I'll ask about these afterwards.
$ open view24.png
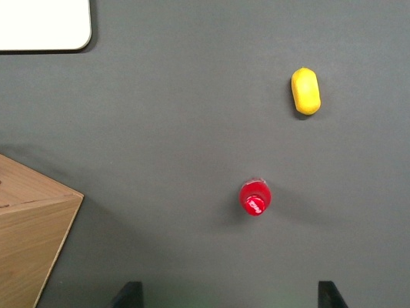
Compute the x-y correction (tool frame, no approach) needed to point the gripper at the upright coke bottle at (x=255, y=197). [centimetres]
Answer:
2.0 cm to the right / 0.4 cm up
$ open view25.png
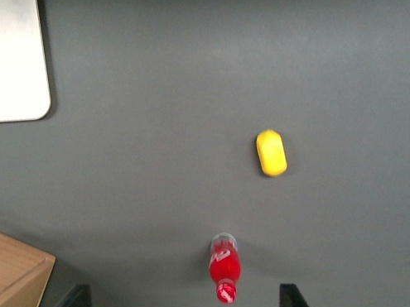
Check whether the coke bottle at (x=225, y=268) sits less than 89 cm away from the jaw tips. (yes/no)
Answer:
yes
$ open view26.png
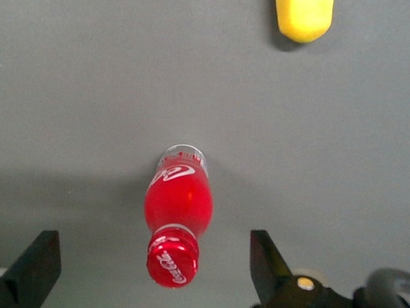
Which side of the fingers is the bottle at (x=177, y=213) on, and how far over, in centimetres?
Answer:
1.3 cm to the right
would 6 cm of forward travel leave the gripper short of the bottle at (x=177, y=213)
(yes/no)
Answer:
no
